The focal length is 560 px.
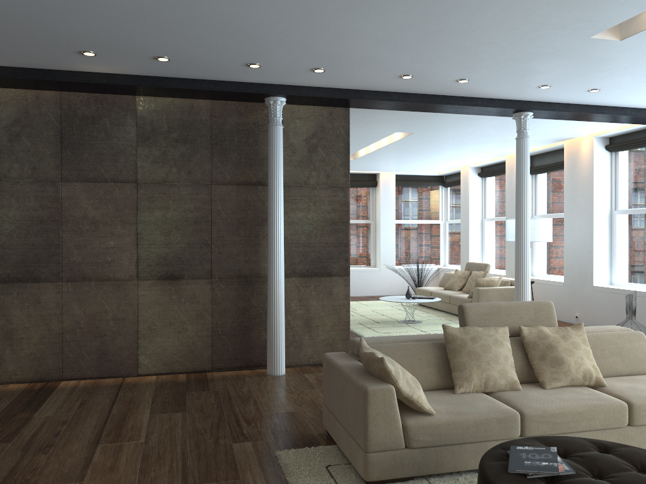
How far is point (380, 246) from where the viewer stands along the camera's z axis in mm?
13607

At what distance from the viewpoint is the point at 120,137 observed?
225 inches

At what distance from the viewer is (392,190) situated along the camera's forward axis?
13.7 metres

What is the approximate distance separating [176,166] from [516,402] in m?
4.03

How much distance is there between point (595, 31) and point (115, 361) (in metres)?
5.26

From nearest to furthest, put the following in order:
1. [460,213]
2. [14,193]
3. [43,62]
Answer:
[43,62]
[14,193]
[460,213]

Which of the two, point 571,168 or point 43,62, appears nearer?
point 43,62

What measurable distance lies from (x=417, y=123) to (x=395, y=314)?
12.9 ft

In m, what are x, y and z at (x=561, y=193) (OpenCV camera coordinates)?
(4.27, -0.86, 10.01)

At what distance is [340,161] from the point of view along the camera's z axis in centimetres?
630

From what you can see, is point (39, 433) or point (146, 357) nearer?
point (39, 433)

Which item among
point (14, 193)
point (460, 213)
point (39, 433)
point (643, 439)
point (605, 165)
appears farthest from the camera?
point (460, 213)

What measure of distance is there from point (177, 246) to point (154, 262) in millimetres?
290

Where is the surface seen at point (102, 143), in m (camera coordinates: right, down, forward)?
(-2.24, -1.00, 5.68)

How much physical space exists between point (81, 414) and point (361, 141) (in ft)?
19.9

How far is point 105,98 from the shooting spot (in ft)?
18.6

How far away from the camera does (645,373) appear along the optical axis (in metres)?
4.26

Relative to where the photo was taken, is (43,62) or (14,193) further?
(14,193)

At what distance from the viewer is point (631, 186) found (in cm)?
846

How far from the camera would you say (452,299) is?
33.3ft

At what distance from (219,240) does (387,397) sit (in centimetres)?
327

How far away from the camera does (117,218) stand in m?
5.72

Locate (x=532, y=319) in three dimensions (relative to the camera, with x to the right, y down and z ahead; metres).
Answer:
(1.58, 0.59, 4.23)
